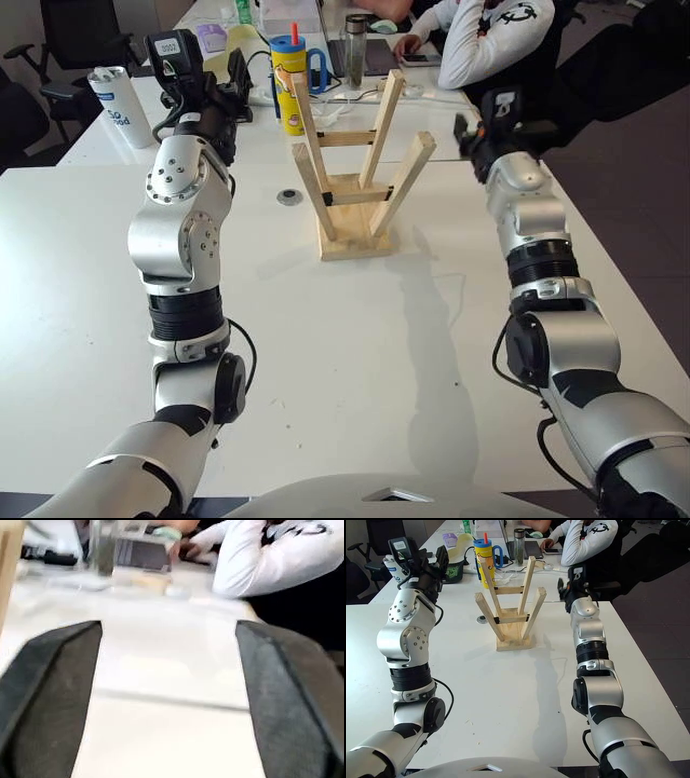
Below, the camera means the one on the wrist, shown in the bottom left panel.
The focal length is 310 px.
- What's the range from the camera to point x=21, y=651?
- 6.9 centimeters
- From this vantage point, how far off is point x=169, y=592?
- 70.4 centimeters
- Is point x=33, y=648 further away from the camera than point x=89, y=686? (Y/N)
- N
